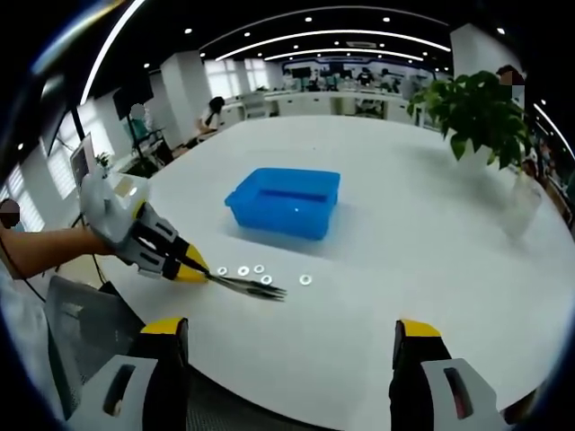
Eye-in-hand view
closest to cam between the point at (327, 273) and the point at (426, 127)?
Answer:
The point at (327, 273)
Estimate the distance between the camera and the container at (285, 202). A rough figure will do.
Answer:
~352 millimetres
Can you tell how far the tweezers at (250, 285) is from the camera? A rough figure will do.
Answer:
~239 millimetres
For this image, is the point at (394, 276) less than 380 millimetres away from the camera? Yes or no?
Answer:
Yes
